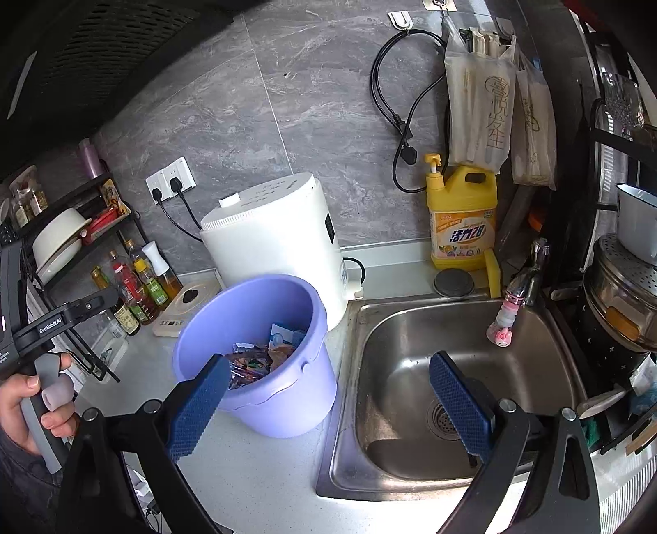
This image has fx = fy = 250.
> What's the distance to the surface at 276,372 from the camera position, in millimeters?
205 mm
> What's the distance to the tap seen at 530,275 from the camera position, in millimeters?
287 mm
> What's the distance to the sink seen at 410,328 from the camera position, in millimeters?
466 mm
> What's the distance to the surface at 186,383 from the camera position, in millimeters?
77 mm
> What's the distance to the surface at 364,231 from the camera position, in millimeters?
555 mm
> What's the distance to the surface at 354,66 from the camera position, in millimeters?
340 mm
> how about the surface at 302,390, is it farther than 510 mm from the camera
(Y/N)
N
> What is the distance between the camera and the surface at 496,233, in millimeters?
450 mm
